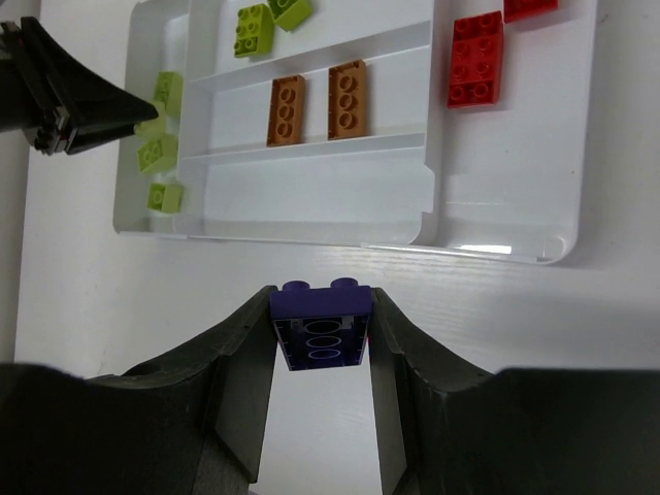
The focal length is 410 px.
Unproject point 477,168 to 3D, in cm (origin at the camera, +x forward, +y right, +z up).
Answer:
(28.8, 9.9, 5.4)

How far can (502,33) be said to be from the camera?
0.272 m

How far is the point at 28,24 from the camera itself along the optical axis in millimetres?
338

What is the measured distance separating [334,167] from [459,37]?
0.450 feet

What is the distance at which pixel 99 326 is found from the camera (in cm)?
54.0

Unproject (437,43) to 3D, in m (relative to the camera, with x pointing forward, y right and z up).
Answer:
(0.279, 0.068, 0.139)

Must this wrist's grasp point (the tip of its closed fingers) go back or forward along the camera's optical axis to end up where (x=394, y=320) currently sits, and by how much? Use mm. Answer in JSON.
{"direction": "back", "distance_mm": 41}

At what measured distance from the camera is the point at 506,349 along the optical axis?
27.4 cm

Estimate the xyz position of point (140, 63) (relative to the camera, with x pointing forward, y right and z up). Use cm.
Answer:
(47.2, -23.3, 21.3)

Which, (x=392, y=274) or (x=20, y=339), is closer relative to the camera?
(x=392, y=274)

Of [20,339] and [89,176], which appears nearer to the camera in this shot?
[89,176]

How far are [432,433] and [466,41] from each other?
28.8 centimetres

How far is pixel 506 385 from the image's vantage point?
0.109 feet

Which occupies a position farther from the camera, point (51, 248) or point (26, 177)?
point (26, 177)

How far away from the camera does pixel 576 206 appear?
0.253 metres

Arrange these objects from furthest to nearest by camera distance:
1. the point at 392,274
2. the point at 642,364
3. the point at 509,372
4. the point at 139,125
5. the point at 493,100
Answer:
1. the point at 139,125
2. the point at 392,274
3. the point at 493,100
4. the point at 642,364
5. the point at 509,372

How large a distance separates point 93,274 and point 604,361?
0.591 m

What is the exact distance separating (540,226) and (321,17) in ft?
0.873

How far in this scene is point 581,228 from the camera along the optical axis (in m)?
0.254

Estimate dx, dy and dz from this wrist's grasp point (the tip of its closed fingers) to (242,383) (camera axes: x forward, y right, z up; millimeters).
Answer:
(-57, -16, -13)

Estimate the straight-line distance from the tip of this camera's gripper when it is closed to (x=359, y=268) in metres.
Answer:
0.189

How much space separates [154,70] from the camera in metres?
0.485

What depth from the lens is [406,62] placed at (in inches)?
12.61

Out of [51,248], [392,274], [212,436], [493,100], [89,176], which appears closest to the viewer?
[212,436]

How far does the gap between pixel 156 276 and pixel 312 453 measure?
274 mm

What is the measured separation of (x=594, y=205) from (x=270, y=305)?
0.733ft

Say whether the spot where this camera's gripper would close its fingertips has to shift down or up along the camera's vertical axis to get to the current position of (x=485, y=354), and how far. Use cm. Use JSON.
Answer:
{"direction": "down", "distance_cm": 5.7}
